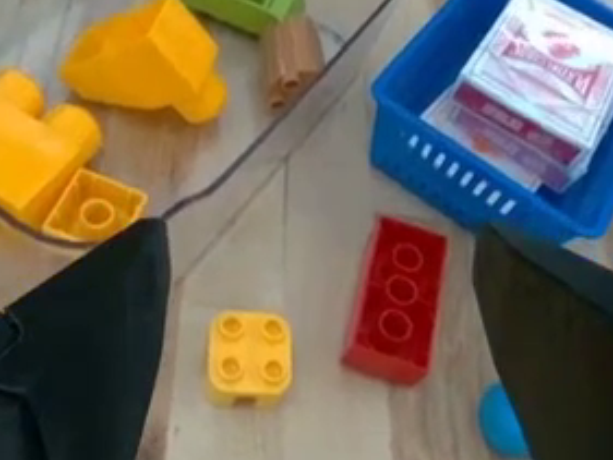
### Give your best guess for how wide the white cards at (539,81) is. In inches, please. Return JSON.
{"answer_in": 2.6}

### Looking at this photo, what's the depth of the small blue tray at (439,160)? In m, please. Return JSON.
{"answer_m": 0.320}

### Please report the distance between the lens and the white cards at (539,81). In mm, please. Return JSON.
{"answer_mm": 332}

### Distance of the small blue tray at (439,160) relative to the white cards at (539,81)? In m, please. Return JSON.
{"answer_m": 0.063}

